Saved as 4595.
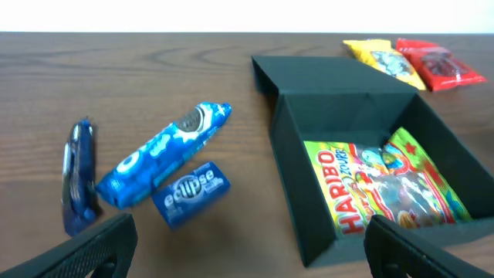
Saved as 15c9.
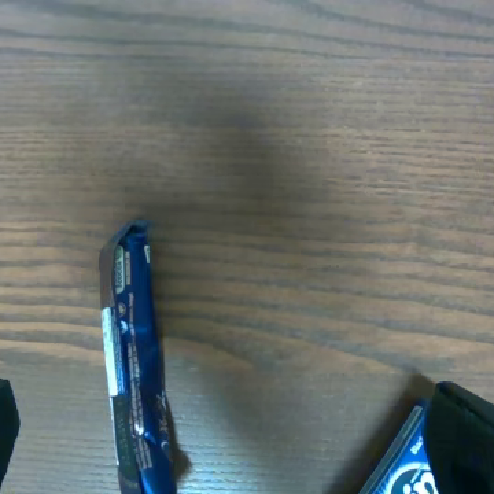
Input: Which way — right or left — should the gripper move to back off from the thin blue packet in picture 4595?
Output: Right
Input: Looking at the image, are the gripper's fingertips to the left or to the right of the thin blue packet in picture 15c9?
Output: Right
